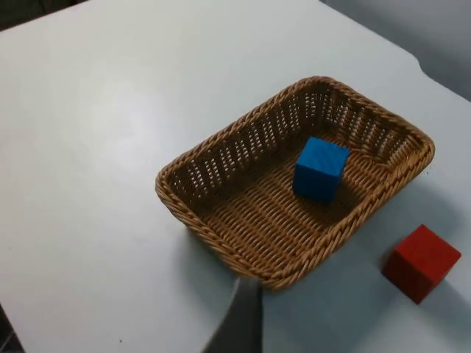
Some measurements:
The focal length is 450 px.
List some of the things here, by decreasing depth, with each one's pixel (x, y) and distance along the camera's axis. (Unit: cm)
1. brown wicker basket: [232, 189]; 55.2 cm
2. blue cube: [319, 166]; 50.6 cm
3. red cube: [423, 259]; 44.8 cm

